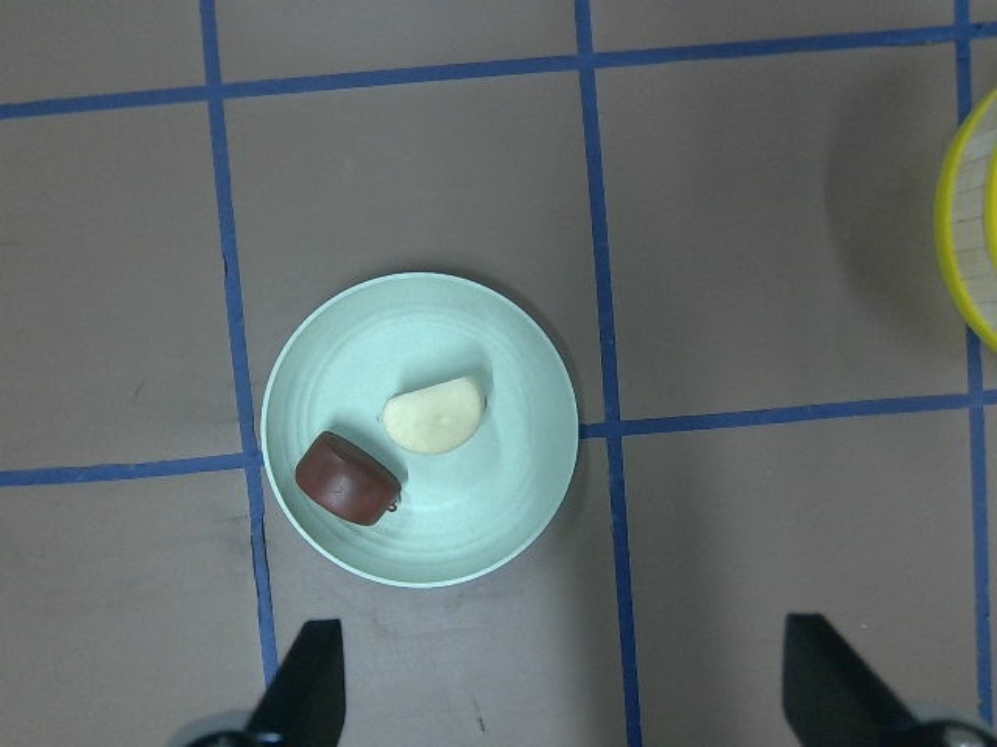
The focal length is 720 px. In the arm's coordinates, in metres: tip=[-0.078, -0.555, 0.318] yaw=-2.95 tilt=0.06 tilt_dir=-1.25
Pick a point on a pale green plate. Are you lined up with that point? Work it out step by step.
Pale green plate: pixel (399, 333)
Spot straight below the gripper: (526, 440)
Gap right in the picture ≈ -0.083 m
Gap up in the picture ≈ 0.072 m
Picture right, in the arm's axes = (cos(yaw), sin(yaw)) = (cos(-2.95), sin(-2.95)) = (-0.982, -0.190)
Picture up, in the arm's axes = (-sin(yaw), cos(yaw)) = (0.190, -0.982)
Move = gap right × picture right + gap up × picture up = -0.083 × (-0.982, -0.190) + 0.072 × (0.190, -0.982) = (0.095, -0.055) m
Target = tip + move = (-0.078, -0.555) + (0.095, -0.055) = (0.017, -0.610) m
Length of the move = √(0.095² + (-0.055)²) = 0.110 m
Lined up (within 0.02 m)? 0.110 ≥ 0.02, so no
